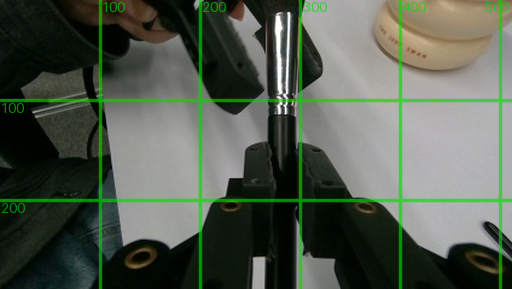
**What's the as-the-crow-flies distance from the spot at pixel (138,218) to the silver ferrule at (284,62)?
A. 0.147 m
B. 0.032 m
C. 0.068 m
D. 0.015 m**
A.

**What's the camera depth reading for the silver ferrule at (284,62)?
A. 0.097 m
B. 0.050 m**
A.

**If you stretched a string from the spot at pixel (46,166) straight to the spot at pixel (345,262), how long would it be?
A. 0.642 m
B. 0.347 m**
B.

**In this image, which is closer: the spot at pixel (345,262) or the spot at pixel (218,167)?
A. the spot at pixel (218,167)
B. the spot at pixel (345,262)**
B.

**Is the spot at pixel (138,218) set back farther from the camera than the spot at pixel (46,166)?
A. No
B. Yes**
A.

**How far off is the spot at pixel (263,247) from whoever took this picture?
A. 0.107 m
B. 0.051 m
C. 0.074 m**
C.

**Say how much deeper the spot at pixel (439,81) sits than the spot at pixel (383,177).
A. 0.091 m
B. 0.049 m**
B.

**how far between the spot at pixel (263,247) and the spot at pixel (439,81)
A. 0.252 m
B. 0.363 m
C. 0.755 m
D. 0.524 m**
A.

